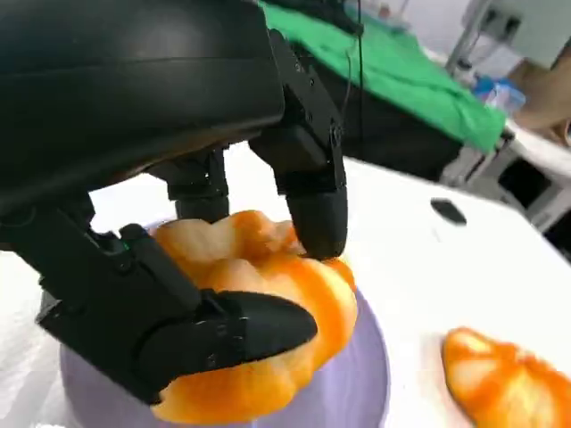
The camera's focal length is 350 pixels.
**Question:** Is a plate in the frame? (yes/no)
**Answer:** yes

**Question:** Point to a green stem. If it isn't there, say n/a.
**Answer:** n/a

